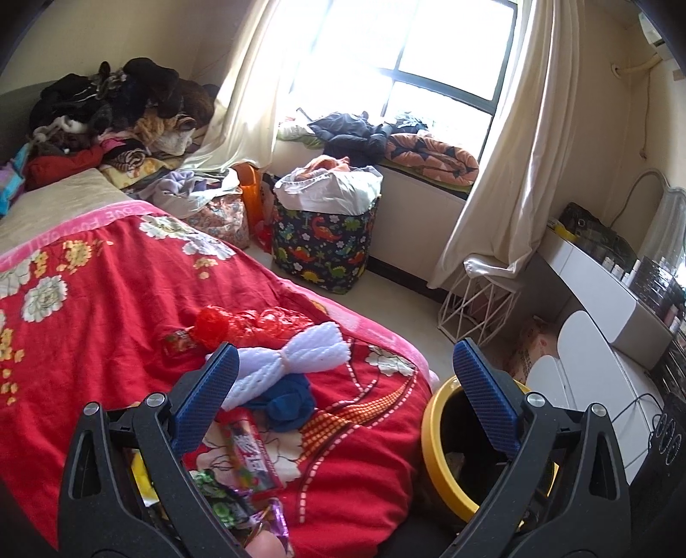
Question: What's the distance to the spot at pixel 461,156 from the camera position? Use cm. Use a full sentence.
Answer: The picture puts the spot at pixel 461,156 at a depth of 124.4 cm.

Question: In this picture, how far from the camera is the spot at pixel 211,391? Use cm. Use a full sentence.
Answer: Along the camera's viewing axis, the spot at pixel 211,391 is 8.1 cm out.

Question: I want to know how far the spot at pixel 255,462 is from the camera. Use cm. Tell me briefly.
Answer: The spot at pixel 255,462 sits 17.0 cm from the camera.

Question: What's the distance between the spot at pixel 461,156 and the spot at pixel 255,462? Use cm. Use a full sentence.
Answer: The distance of the spot at pixel 461,156 from the spot at pixel 255,462 is about 151.9 cm.

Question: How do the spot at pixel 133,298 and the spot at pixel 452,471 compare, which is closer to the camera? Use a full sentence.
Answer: In the comparison between the spot at pixel 133,298 and the spot at pixel 452,471, the closer to the camera is the spot at pixel 133,298.

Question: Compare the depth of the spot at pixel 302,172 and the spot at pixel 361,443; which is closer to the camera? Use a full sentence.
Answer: In the comparison between the spot at pixel 302,172 and the spot at pixel 361,443, the closer to the camera is the spot at pixel 361,443.

